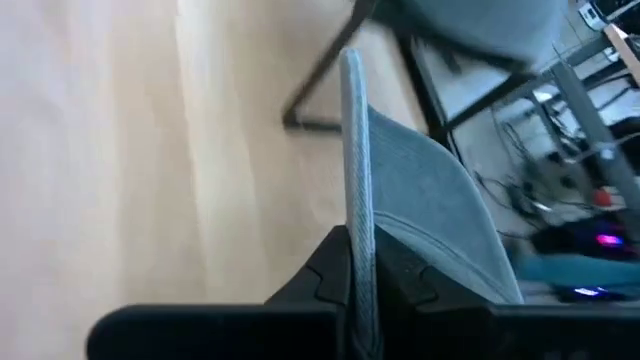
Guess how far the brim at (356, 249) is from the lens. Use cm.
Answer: 8.4 cm
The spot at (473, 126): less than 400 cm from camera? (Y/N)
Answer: Y
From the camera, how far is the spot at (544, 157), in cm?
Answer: 243.7 cm
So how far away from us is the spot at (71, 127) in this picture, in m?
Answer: 0.210 m
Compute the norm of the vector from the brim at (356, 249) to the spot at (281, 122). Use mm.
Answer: 234 mm
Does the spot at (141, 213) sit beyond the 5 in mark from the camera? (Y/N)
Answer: Y
